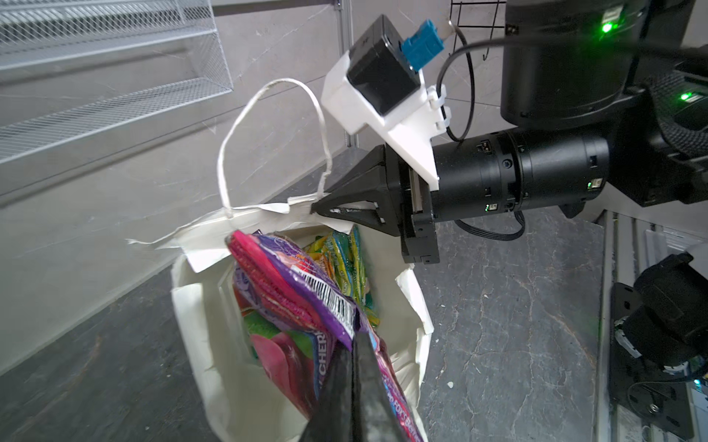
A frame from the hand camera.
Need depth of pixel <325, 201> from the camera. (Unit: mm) Roughly 215 mm.
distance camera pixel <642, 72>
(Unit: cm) Around 12.8 cm.
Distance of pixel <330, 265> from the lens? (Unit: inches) It's about 13.3 in away.
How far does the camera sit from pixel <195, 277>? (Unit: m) The camera is 0.201 m from pixel <195, 277>.
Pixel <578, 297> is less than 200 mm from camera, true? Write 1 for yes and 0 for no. 0
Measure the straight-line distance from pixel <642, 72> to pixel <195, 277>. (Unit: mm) roughly 312 mm
